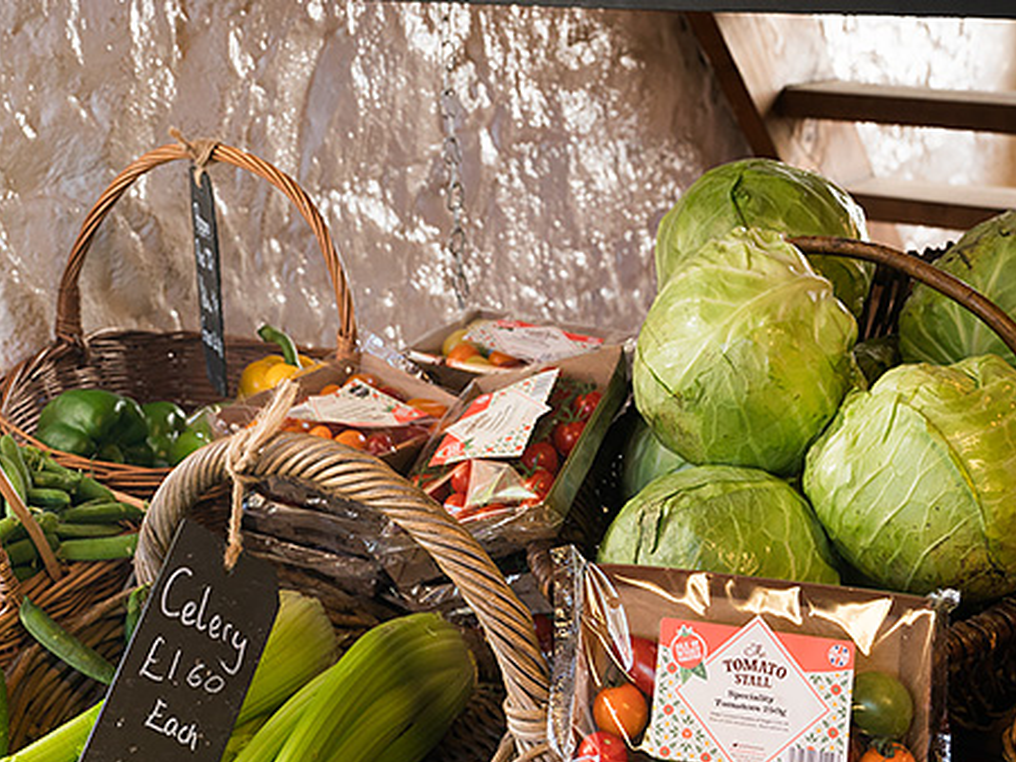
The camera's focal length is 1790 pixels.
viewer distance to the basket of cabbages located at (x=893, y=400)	39.2 inches
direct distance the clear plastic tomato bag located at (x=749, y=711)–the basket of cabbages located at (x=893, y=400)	8.1 inches
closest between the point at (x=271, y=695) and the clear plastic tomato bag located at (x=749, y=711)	The clear plastic tomato bag located at (x=749, y=711)
